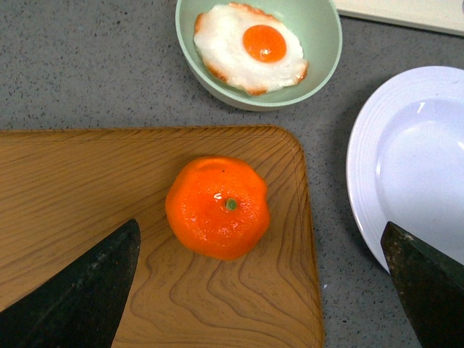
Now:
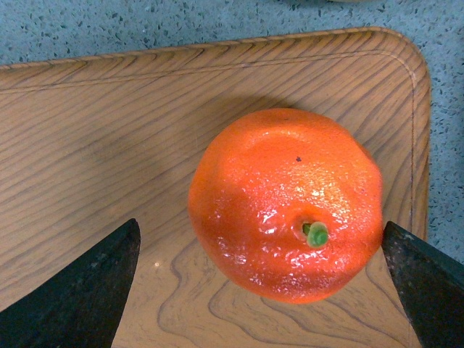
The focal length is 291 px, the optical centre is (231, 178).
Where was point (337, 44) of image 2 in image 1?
[251, 131]
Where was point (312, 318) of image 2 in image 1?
[243, 305]
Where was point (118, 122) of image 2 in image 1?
[124, 164]
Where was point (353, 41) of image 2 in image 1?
[259, 130]
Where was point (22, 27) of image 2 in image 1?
[73, 110]
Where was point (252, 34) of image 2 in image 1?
[206, 124]
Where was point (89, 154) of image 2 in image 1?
[102, 182]
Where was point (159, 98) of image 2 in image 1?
[151, 152]
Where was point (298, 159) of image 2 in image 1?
[223, 171]
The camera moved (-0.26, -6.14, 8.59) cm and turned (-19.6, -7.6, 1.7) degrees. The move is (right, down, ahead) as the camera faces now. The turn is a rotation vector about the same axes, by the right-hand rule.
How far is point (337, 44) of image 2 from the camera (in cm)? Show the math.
In image 1: (251, 131)
Lens distortion: small
Corrected for the turn = (251, 131) rotated by (19.6, 7.6, -1.7) degrees = (293, 15)
Shift in x = 293 − 337 = -44 px
Pixels from centre = 293 − 231 = 62 px
Depth = (focal length × move right − pixels from centre × move ahead) / shift = (291 × (-0.26) − 62 × 8.59) / (-44) = (-75.66 − 532.58) / (-44) = -608.24 / (-44) = 13.8 cm
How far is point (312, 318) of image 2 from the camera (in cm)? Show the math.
In image 1: (243, 305)
Lens distortion: small
Corrected for the turn = (243, 305) rotated by (19.6, 7.6, -1.7) degrees = (282, 198)
Shift in y = 198 − 318 = -120 px
Pixels from centre = 198 − 178 = 20 px
Depth = (focal length × move down − pixels from centre × move ahead) / shift = (291 × (-6.14) − 20 × 8.59) / (-120) = (-1786.74 − 171.8) / (-120) = -1958.54 / (-120) = 16.3 cm
